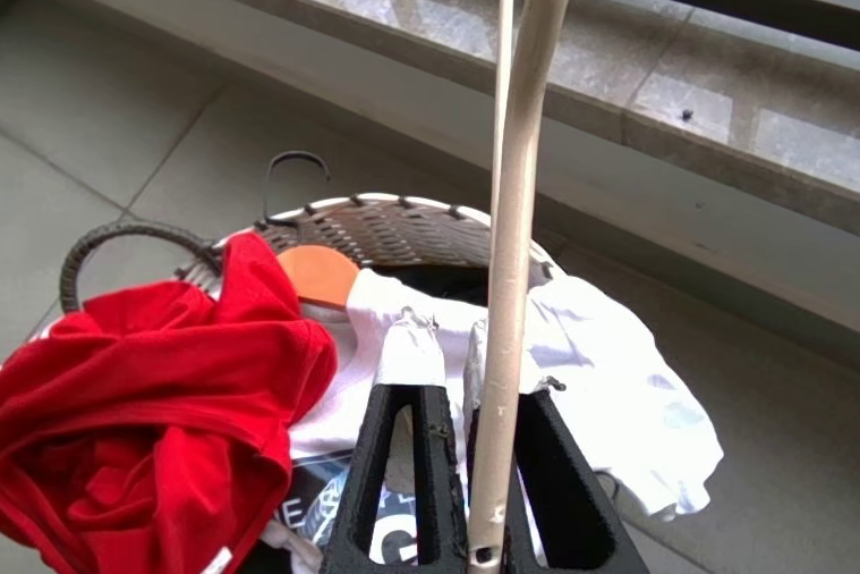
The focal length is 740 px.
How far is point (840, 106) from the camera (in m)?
0.488
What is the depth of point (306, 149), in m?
0.992
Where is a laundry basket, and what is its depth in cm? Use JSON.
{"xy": [394, 230], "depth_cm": 52.5}
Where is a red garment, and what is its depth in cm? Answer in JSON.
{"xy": [118, 440], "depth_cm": 43.4}
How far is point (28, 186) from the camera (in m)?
1.157
